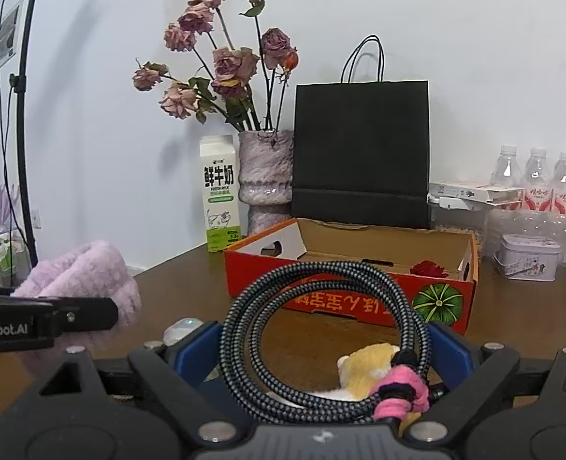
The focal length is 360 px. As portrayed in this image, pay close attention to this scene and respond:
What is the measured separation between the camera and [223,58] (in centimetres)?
58.0

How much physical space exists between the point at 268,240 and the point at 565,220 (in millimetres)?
560

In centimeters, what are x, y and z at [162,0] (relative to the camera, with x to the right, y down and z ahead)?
(-38.3, -68.5, 87.8)

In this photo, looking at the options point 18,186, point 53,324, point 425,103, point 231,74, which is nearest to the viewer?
point 53,324

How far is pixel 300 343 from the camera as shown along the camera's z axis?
38.9 cm

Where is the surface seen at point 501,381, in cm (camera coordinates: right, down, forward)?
(4.8, 3.4, 6.5)

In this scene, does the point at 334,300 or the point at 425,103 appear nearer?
the point at 334,300

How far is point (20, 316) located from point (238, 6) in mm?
896

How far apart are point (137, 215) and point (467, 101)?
0.965m

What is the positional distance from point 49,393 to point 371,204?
0.611m

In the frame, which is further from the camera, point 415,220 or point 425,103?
point 415,220

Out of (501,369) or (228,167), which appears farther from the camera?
(228,167)

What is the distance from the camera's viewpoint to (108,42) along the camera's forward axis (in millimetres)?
1003

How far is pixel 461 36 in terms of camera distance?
0.585 m

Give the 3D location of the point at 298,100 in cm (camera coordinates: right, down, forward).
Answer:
(2.7, -24.7, 66.0)

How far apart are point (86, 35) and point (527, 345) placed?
1.518 m

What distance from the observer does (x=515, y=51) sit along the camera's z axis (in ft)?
1.774

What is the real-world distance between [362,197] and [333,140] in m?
0.118

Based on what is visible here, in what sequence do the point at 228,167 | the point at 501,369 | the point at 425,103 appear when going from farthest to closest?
the point at 228,167 → the point at 425,103 → the point at 501,369

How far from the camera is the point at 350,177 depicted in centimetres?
64.2

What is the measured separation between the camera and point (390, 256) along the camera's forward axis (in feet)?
2.031

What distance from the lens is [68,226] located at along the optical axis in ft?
4.210

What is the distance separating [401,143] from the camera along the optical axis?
582 mm
